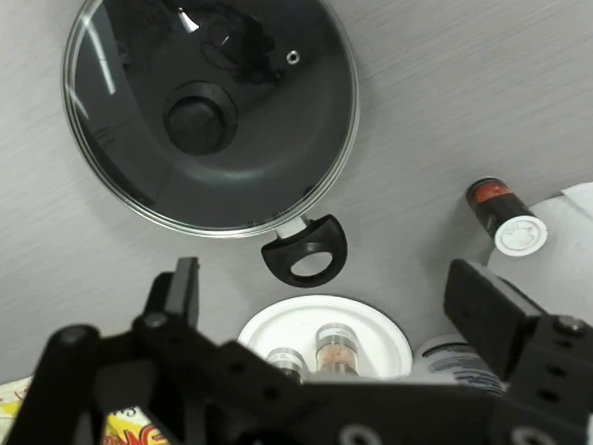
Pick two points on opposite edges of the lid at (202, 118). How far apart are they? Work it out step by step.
Physical size ~ 24.6 cm
Endpoints: (68, 118), (357, 118)
Size in pixels = 357 - 68 = 289 px
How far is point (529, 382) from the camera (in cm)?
8.8
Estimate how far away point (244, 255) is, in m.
0.56
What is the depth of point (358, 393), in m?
0.09
